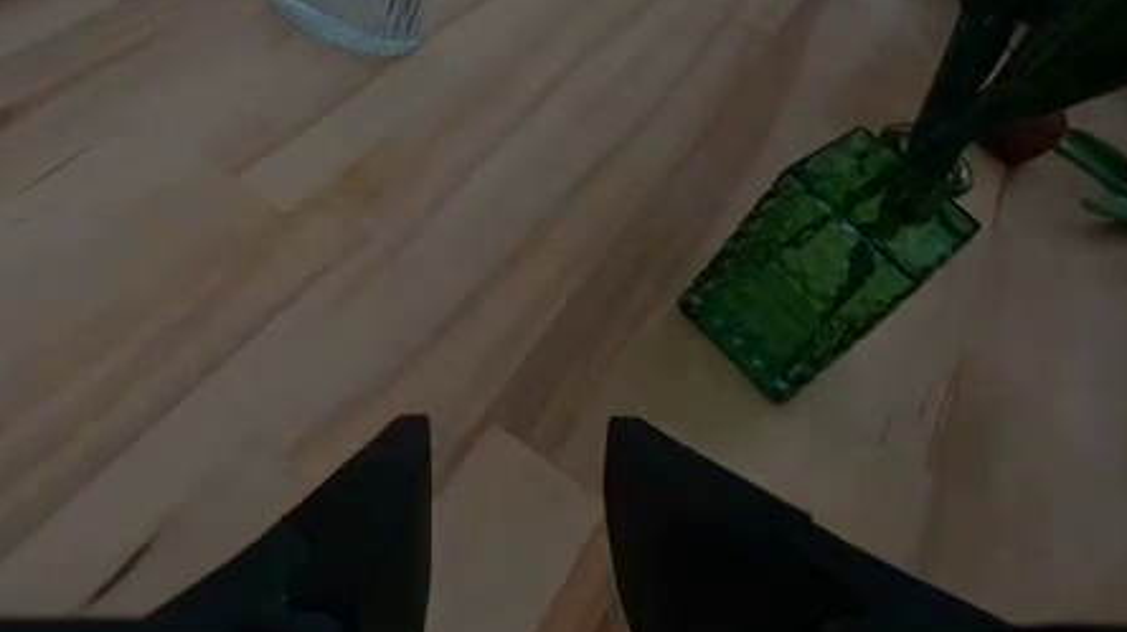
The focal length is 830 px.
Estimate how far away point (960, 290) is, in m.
0.359
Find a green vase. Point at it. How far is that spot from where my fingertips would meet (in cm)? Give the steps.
Where the fingertips would meet: at (526, 461), depth ≈ 11.0 cm
Green vase: at (818, 267), depth ≈ 25.9 cm
Ahead = object depth - fingertip depth = 25.9 - 11.0 = 14.9 cm
Right of the fingertips ≈ 10.6 cm
Down from the fingertips ≈ -3.5 cm
Total distance = √(ahead² + right² + down²) = √(14.9² + 10.6² + (-3.5)²) = 18.6 cm
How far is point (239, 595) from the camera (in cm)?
6.1
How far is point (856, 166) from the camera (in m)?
0.251
